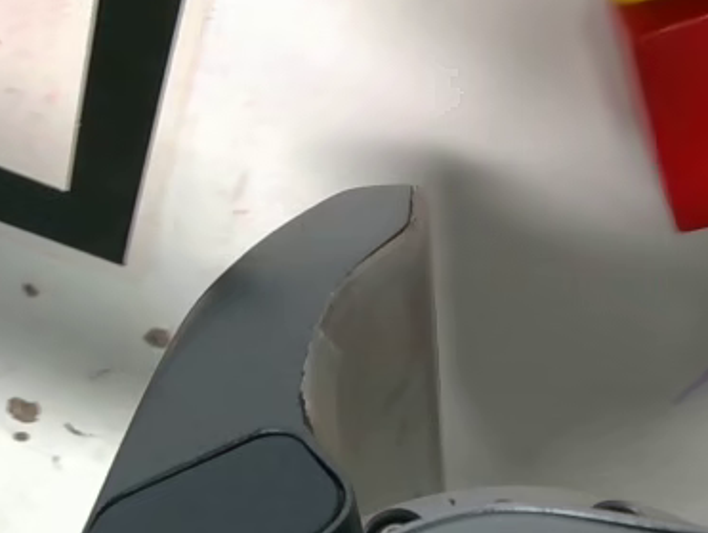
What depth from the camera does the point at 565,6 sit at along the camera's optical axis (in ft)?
0.500

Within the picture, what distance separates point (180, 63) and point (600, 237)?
0.110 metres

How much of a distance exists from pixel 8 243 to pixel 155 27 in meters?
0.083

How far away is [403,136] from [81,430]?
158 mm

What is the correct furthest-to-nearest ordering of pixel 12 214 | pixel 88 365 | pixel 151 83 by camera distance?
pixel 88 365, pixel 12 214, pixel 151 83

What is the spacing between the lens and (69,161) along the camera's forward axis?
0.195m

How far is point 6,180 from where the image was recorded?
20.2 centimetres

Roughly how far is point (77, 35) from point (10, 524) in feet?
0.691

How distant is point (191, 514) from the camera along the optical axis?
0.230 feet

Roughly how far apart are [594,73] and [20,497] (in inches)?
10.02

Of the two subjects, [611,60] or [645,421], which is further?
[645,421]

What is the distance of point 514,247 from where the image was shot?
0.190m

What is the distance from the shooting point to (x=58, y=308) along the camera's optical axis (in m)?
0.227

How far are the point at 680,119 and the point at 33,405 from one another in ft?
0.723

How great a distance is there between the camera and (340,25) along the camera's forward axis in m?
0.163

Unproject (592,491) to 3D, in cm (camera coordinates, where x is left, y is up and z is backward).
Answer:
(-8.0, -7.5, -24.2)

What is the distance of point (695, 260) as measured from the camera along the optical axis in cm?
18.4

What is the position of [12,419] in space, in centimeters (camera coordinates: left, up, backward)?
(11.4, -5.2, -26.1)

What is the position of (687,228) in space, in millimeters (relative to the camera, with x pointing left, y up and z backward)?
(-63, 7, -135)

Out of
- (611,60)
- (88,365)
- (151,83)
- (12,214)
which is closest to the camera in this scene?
(611,60)

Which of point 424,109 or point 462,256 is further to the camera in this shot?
point 462,256

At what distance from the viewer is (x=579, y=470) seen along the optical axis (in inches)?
9.32

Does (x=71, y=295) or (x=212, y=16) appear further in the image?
(x=71, y=295)
